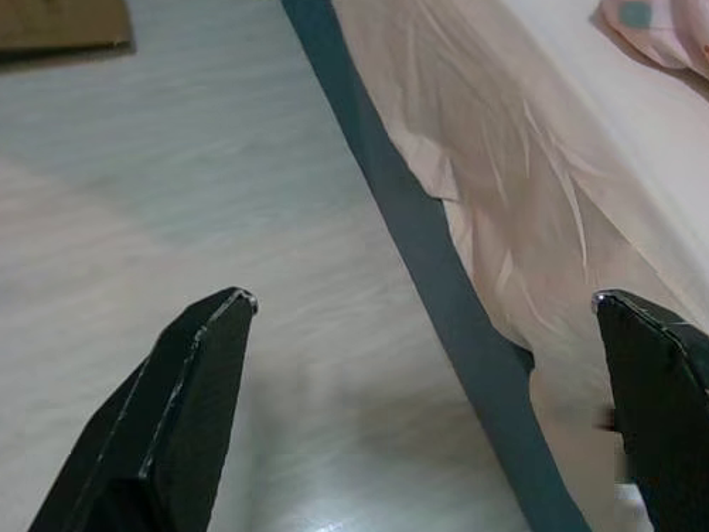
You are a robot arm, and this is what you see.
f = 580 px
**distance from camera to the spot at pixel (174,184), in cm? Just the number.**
88.9

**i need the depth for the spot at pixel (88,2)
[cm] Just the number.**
97.2

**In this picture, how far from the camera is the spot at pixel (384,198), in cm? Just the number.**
85.9

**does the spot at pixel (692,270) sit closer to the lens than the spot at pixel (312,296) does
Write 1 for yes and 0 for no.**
1

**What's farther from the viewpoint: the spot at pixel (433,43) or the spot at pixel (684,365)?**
spot at pixel (433,43)

